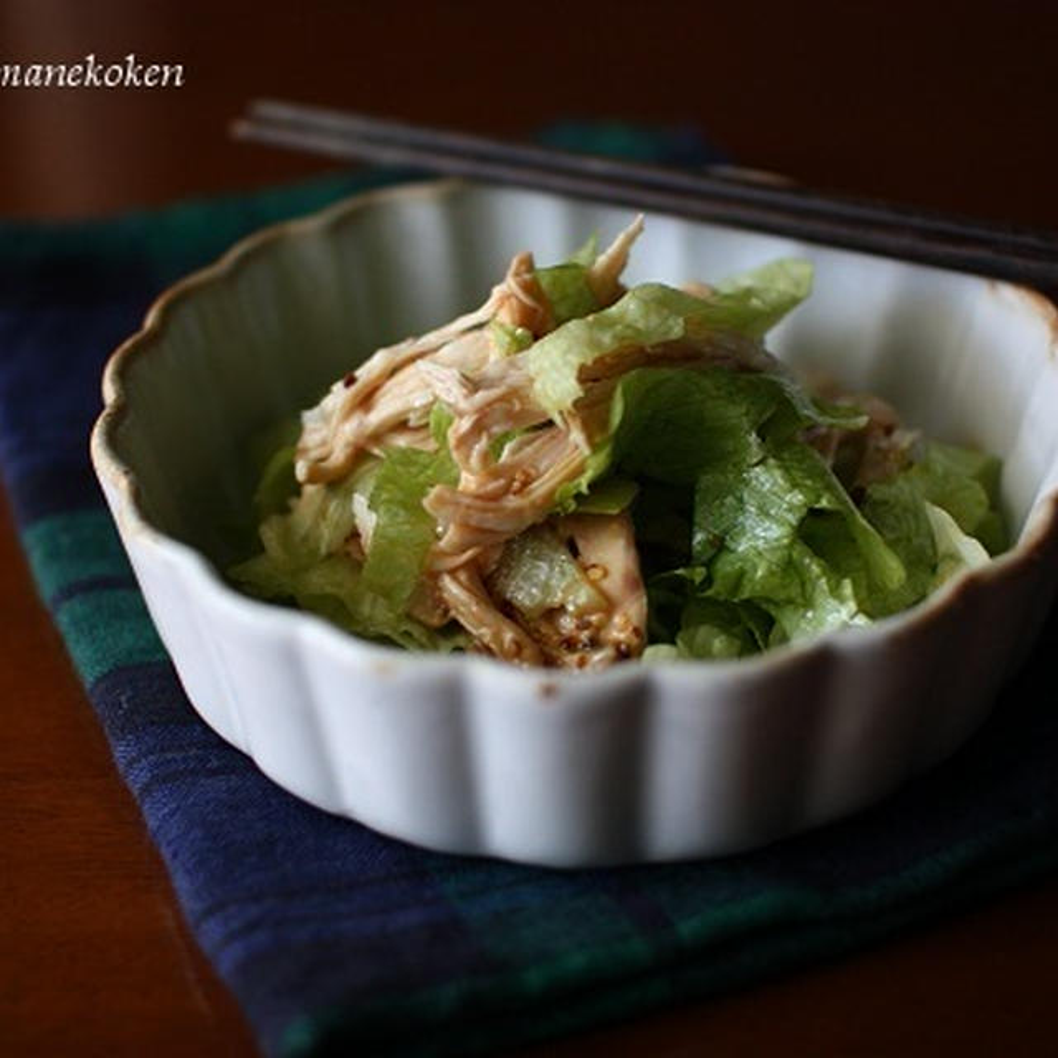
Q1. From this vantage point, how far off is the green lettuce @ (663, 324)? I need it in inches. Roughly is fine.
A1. ~15 inches

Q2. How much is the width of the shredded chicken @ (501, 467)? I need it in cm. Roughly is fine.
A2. ~5 centimeters

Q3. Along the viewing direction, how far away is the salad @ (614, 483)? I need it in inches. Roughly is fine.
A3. ~15 inches

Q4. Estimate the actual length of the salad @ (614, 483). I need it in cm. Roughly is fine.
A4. ~11 centimeters

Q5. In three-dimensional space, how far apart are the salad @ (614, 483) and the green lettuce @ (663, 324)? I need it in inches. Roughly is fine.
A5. ~1 inch

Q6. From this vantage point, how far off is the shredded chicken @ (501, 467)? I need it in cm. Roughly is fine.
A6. ~38 centimeters

